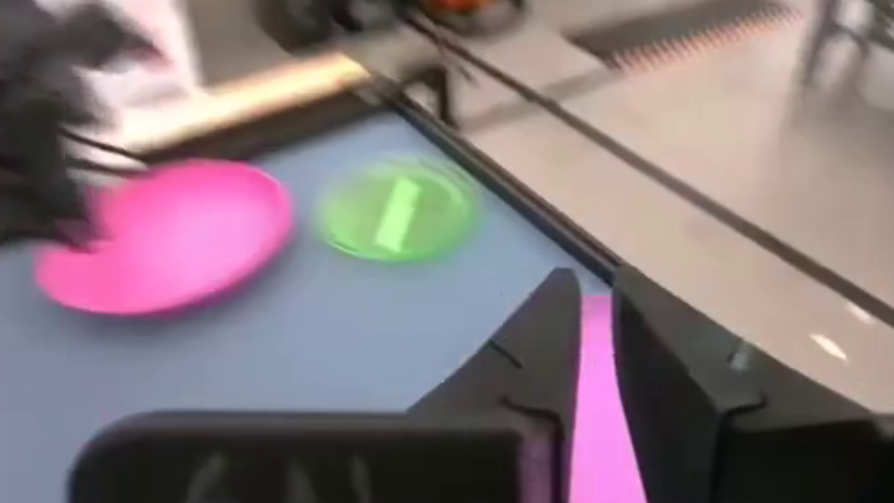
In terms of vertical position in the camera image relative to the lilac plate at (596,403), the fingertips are further up.
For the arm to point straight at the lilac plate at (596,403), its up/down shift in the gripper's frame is 9.2 in down.
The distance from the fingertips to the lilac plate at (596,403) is 13.2 in.
